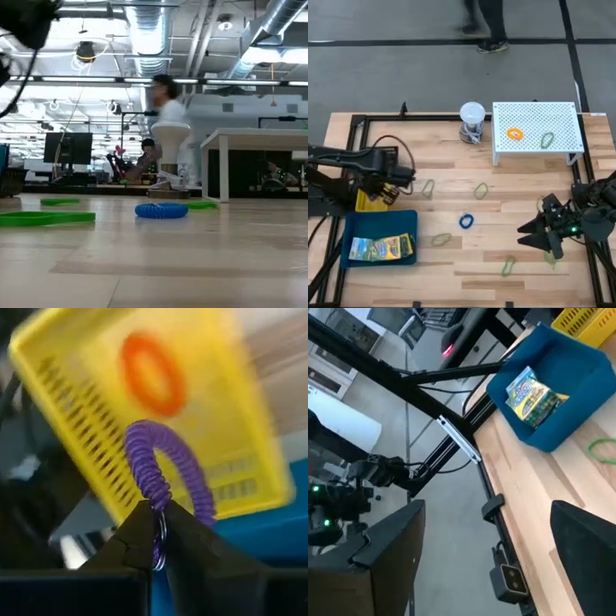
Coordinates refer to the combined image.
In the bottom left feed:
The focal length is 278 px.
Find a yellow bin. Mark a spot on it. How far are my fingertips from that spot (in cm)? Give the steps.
Where the fingertips would meet: at (159, 513), depth ≈ 11.0 cm
Yellow bin: at (80, 436), depth ≈ 19.5 cm
Ahead = object depth - fingertip depth = 19.5 - 11.0 = 8.5 cm
Right of the fingertips ≈ -4.7 cm
Down from the fingertips ≈ -3.9 cm
Total distance = √(ahead² + right² + down²) = √(8.5² + (-4.7)² + (-3.9)²) = 10.5 cm
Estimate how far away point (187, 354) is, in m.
0.19
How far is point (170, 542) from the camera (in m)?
0.08
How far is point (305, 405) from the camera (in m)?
0.18
